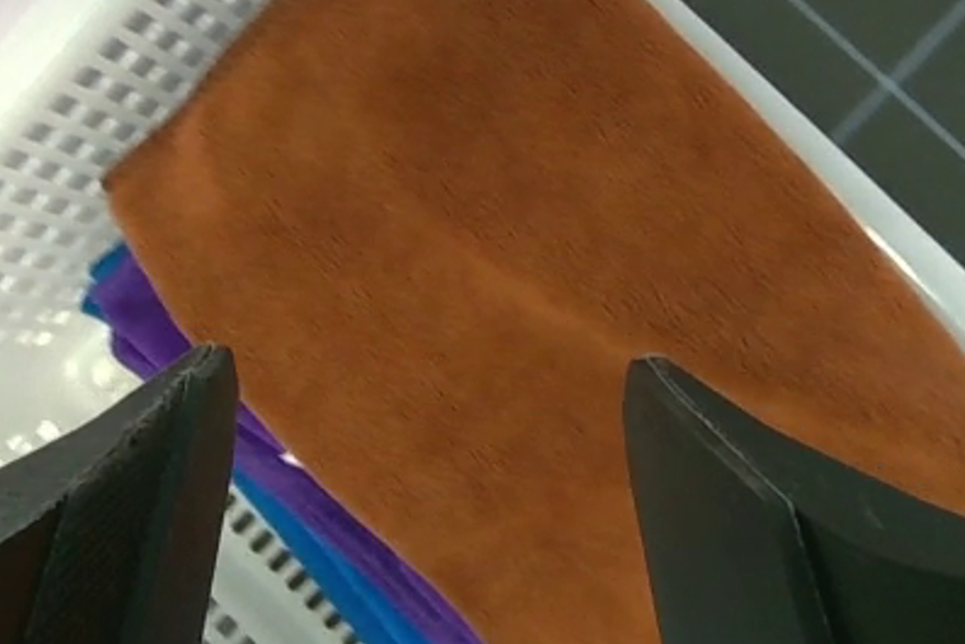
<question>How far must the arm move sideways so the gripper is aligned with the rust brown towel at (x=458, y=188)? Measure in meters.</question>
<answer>right by 0.006</answer>
